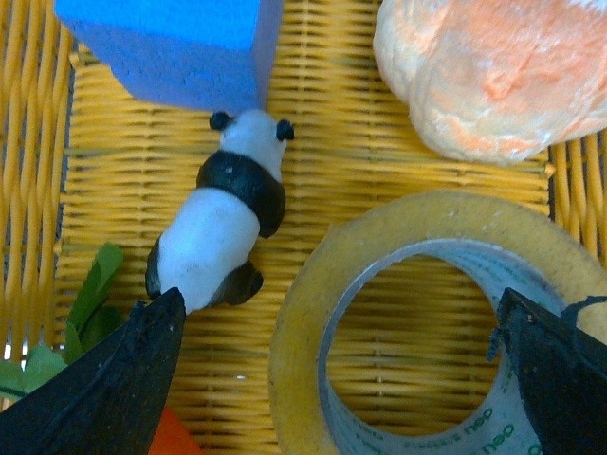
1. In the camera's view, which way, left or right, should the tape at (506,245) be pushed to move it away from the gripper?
Right
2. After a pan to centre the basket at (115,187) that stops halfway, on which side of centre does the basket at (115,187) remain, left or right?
Left
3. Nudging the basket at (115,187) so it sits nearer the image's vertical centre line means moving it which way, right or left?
Right
